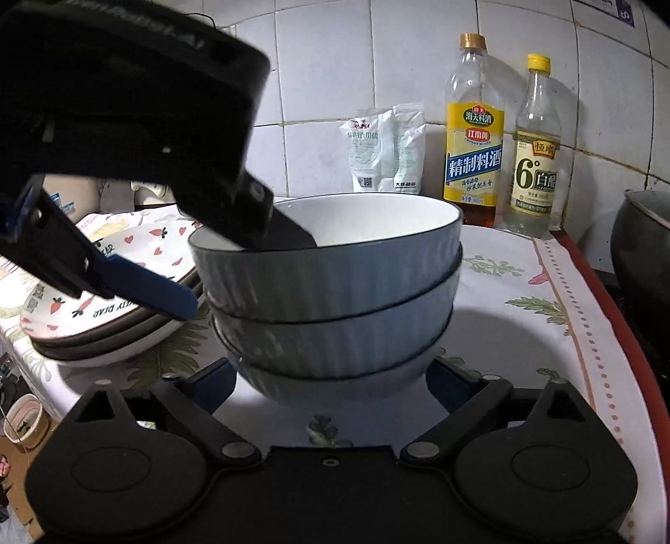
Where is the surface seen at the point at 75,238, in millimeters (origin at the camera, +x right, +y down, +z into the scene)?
(-108, -22, 98)

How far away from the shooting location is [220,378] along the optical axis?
0.113 metres

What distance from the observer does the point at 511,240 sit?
0.339 meters

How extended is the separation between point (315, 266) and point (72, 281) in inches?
4.47

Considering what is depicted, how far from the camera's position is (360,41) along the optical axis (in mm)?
344

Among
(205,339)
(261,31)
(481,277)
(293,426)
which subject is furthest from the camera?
(261,31)

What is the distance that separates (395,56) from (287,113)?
0.196 meters

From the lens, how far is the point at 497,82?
1.006 ft

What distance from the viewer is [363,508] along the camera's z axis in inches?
1.70

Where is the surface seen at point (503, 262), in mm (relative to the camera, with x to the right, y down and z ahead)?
(187, -30, 299)

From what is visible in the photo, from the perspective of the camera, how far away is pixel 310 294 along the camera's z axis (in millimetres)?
81

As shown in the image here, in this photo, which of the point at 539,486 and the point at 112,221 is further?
the point at 112,221

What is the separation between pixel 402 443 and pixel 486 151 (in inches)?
13.60

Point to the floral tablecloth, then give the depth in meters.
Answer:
(523,326), 0.210 meters

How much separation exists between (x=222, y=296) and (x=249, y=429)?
0.318 feet

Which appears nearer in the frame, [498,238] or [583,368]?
[583,368]

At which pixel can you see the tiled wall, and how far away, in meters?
(326, 84), 0.399 meters

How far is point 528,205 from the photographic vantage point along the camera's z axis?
1.096ft

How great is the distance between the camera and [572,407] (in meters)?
0.064
